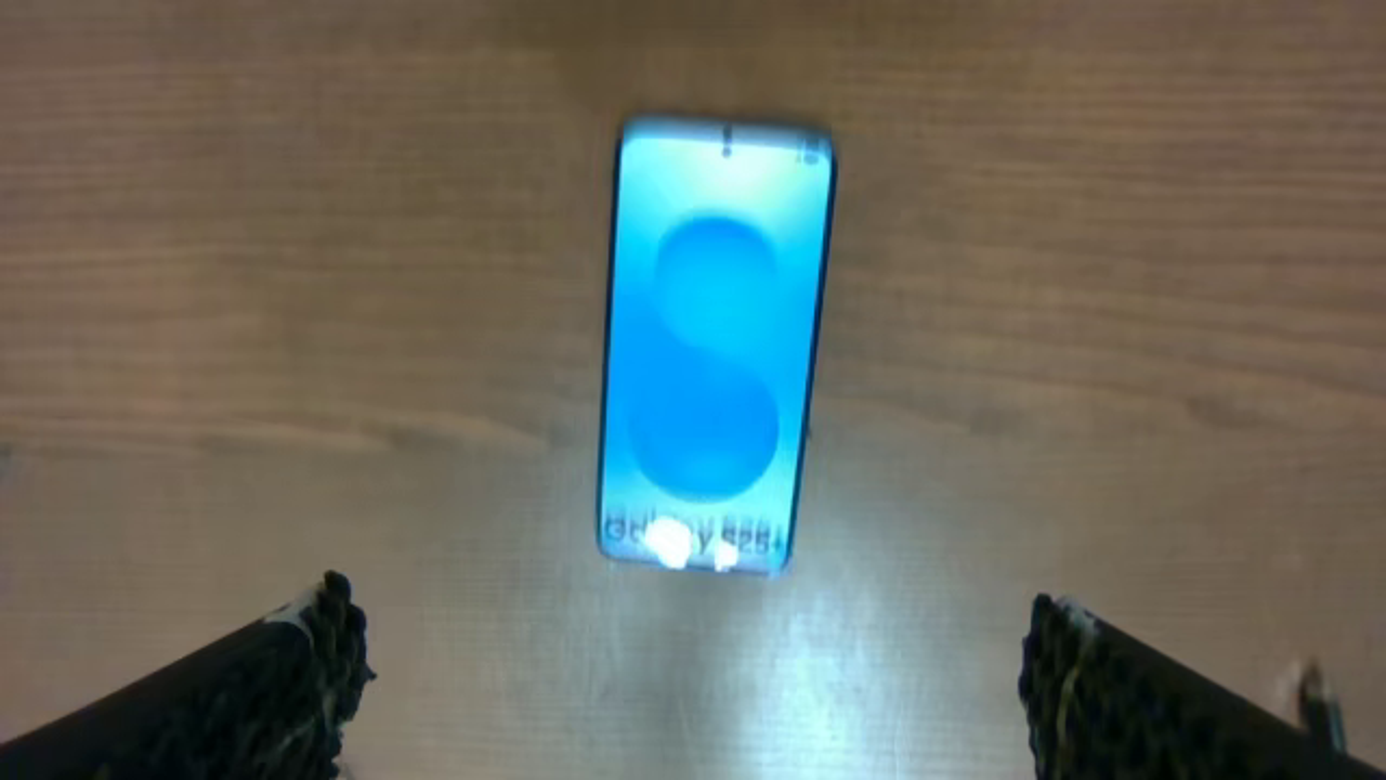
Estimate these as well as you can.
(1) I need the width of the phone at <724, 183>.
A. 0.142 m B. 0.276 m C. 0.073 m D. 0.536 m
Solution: C. 0.073 m
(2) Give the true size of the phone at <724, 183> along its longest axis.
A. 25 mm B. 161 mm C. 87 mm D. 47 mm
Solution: B. 161 mm
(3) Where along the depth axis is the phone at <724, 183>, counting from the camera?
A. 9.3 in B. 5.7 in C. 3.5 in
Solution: A. 9.3 in
